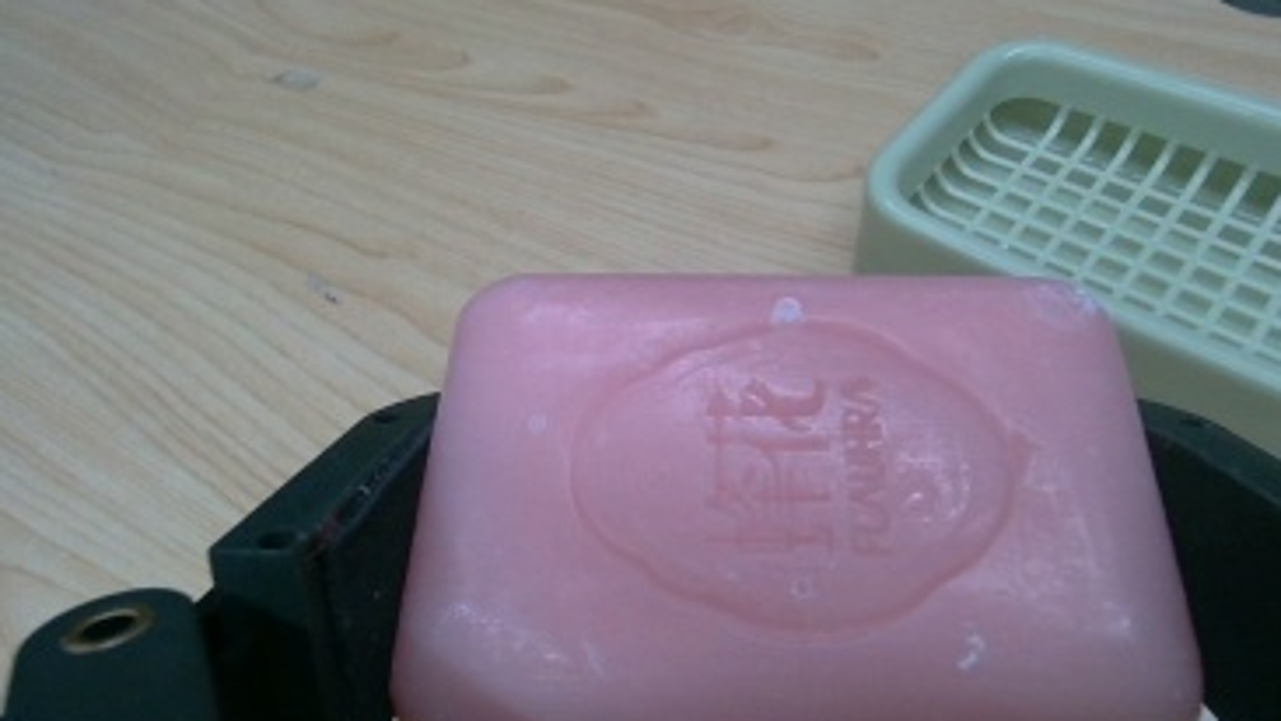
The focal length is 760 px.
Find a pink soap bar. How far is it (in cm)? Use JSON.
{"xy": [792, 551], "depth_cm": 7.2}
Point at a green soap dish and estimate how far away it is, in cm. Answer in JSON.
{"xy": [1247, 222], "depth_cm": 19.0}
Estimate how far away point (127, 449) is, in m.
0.208
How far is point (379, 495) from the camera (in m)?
0.074
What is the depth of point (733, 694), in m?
0.068
